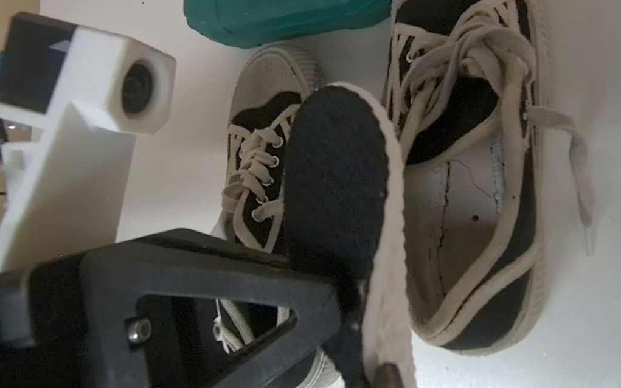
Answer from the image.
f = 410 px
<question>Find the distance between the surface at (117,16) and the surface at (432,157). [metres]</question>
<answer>About 0.479 metres.</answer>
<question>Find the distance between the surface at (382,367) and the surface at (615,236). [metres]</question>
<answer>About 0.195 metres.</answer>
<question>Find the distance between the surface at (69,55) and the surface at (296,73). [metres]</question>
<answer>About 0.180 metres.</answer>
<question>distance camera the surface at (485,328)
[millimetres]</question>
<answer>About 206 millimetres.</answer>
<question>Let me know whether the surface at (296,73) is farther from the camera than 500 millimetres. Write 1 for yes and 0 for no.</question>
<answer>0</answer>
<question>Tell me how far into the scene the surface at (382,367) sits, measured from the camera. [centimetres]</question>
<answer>About 9.4 centimetres.</answer>
